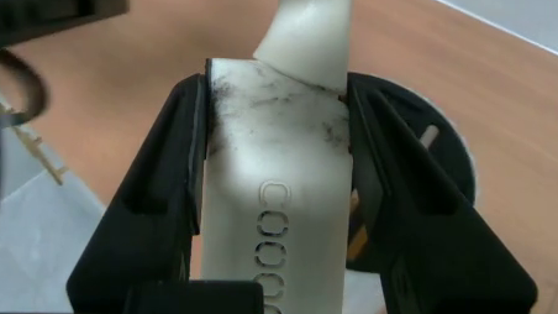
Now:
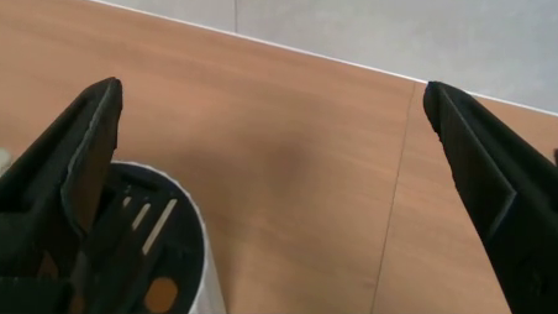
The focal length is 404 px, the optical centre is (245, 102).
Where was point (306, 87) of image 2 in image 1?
[498, 64]
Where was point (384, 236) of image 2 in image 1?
out of view
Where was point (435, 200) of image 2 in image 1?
out of view
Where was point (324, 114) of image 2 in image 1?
[514, 97]
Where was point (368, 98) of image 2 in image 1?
out of view
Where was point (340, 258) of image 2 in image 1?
[519, 246]
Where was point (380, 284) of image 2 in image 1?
out of view
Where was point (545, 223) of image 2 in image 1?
on the gripper
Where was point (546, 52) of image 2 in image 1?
out of view
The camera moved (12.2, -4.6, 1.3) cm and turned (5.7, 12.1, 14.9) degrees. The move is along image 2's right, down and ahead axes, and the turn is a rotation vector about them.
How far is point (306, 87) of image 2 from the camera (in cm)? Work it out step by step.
Same point in image 1: (498, 64)
Lens distortion: small
Corrected for the turn = (498, 64) rotated by (-5.7, -12.1, -14.9) degrees = (380, 59)
Disparity in x = 380 - 306 = 74 px
Pixels from centre = 380 - 245 = 135 px
Depth = (focal length * move right - pixels from centre * move ahead) / disparity = (404 * 12.2 - 135 * 1.3) / 74 = (4928.8 - 175.5) / 74 = 4753.3 / 74 = 64.2 cm
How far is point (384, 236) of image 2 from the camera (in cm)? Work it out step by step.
Same point in image 1: out of view, so can't triangulate
Depth by eye: about 45.1 cm
